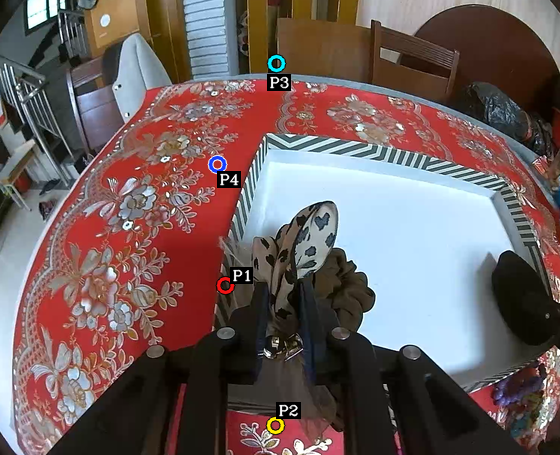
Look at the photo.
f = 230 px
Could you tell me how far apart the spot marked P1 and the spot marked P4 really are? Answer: About 16.4 centimetres apart.
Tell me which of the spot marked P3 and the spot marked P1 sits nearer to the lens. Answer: The spot marked P1 is closer to the camera.
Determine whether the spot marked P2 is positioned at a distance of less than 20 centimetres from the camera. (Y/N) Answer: Y.
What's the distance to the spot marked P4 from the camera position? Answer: Looks like 25.1 centimetres.
